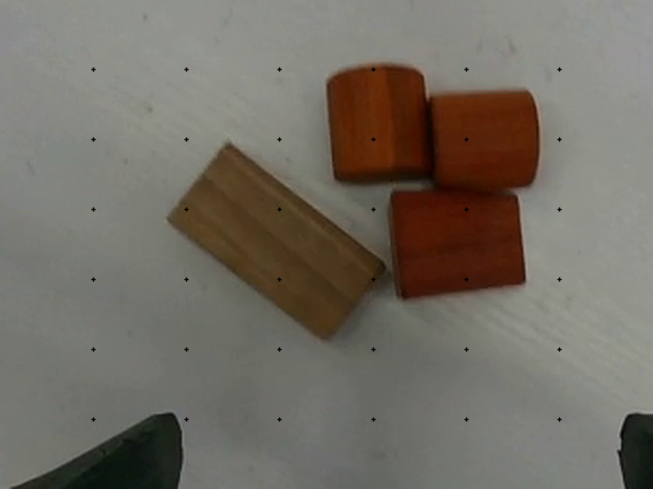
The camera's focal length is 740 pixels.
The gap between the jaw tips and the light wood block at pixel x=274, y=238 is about 0.09 metres.
